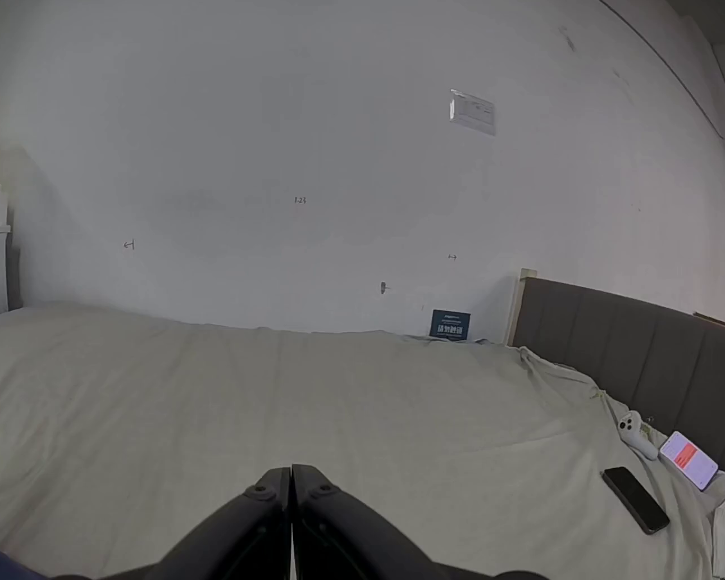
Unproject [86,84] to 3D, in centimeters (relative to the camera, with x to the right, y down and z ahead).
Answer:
(-107.1, -93.9, 81.5)

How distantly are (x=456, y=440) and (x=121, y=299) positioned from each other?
1199 millimetres

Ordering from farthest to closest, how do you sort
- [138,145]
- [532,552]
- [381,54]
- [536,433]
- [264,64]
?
[381,54] > [264,64] > [138,145] > [536,433] > [532,552]

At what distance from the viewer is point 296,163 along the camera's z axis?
1.08 metres

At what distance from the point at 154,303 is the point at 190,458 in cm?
89.8

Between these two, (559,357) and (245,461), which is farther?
(559,357)

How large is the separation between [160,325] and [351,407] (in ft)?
2.28

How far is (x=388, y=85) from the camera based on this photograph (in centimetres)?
111.6

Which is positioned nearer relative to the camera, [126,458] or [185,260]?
[126,458]

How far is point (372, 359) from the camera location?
2.780 ft

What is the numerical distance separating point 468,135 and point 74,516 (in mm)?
1542

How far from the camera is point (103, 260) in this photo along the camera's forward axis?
0.94 metres

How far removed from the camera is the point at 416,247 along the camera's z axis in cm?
121.4

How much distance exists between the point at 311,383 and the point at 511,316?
99.7 centimetres

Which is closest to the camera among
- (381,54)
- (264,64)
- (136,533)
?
(136,533)

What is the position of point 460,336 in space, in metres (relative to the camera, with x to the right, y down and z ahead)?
(0.416, 0.184, 1.303)

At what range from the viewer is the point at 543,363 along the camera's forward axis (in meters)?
0.92

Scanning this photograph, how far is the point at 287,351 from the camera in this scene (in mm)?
813

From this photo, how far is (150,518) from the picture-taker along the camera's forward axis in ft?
0.69

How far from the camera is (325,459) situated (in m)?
0.39

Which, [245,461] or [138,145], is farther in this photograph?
[138,145]

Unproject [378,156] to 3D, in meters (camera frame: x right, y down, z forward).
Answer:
(0.073, -0.497, 1.140)

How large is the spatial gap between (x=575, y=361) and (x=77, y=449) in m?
1.22
